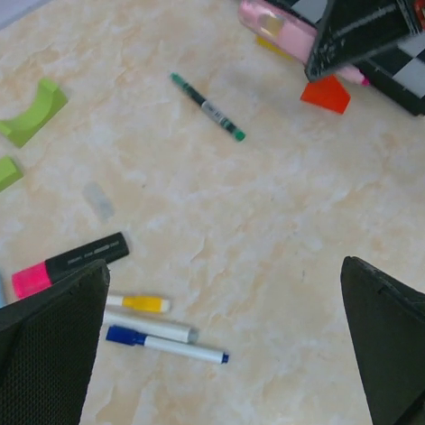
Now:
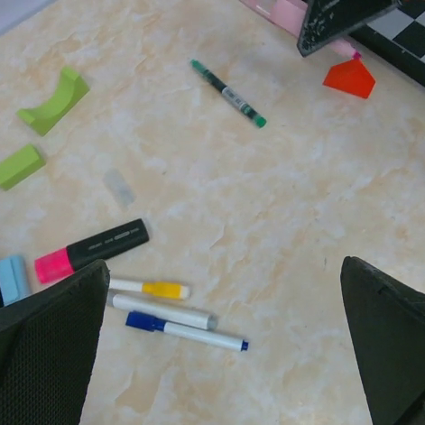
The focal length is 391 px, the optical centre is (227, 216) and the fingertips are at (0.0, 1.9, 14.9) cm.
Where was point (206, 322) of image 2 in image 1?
[186, 335]
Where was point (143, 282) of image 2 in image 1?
[122, 296]
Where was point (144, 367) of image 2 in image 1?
[125, 382]
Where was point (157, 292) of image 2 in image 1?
[137, 306]
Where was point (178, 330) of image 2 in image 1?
[158, 344]
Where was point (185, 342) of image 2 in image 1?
[166, 355]
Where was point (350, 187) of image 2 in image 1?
[327, 200]
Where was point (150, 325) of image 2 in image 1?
[130, 339]
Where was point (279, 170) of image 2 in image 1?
[258, 184]
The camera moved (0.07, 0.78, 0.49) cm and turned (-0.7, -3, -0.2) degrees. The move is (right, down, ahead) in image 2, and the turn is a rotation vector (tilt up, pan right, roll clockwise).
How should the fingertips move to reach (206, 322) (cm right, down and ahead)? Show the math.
Same point in image 1: (186, 335)
Lens distortion: small
With the camera's turn undone = (186, 335) rotated by (0.7, 3, 0.2) degrees = (206, 329)
Shift in y = 329 − 322 = 7 px, too small to triangulate
Depth by eye ≈ 32.1 cm
Right of the camera = (x − centre x) × depth / focal length = (206 − 227) × 32.1 / 391 = -1.7 cm
Down from the camera = (y − centre y) × depth / focal length = (322 − 216) × 32.1 / 391 = 8.7 cm
Offset = (right, down, depth) − fingertips = (-1.7, 8.7, 32.1) − (0.0, 1.9, 14.9) = (-1.7, 6.8, 17.2) cm
Would closing now pinch that exact spot? no
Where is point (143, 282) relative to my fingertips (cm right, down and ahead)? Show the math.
Same point in image 1: (122, 296)
Lens distortion: small
With the camera's turn undone = (122, 296) rotated by (0.7, 3, 0.2) degrees = (144, 290)
Shift in y = 290 − 282 = 8 px, too small to triangulate
Depth by eye ≈ 34.1 cm
Right of the camera = (x − centre x) × depth / focal length = (143 − 227) × 34.1 / 391 = -7.3 cm
Down from the camera = (y − centre y) × depth / focal length = (282 − 216) × 34.1 / 391 = 5.8 cm
Offset = (right, down, depth) − fingertips = (-7.3, 5.8, 34.1) − (0.0, 1.9, 14.9) = (-7.3, 3.9, 19.2) cm
Would closing now pinch that exact spot? no
